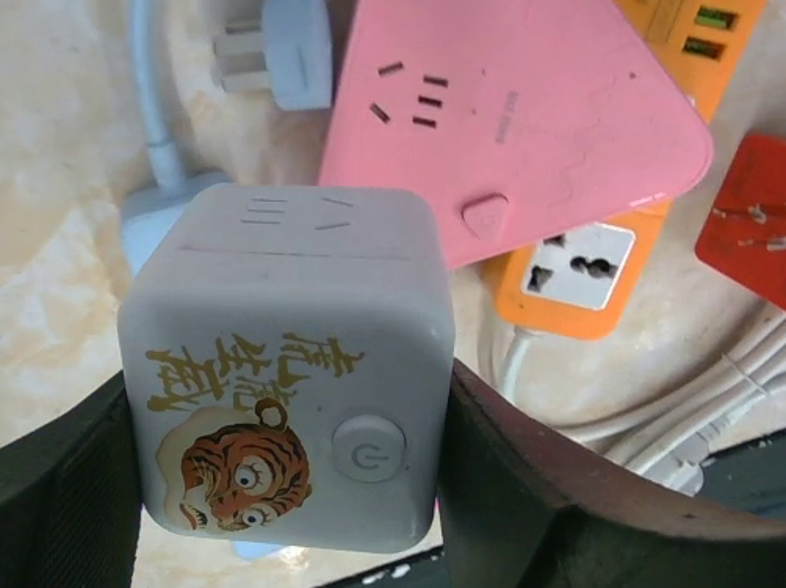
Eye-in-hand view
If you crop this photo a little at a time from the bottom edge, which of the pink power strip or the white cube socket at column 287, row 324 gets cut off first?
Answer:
the white cube socket
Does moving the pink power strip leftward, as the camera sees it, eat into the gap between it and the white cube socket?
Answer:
yes
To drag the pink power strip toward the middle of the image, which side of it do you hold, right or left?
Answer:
left
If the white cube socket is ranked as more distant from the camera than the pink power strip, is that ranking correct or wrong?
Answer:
wrong
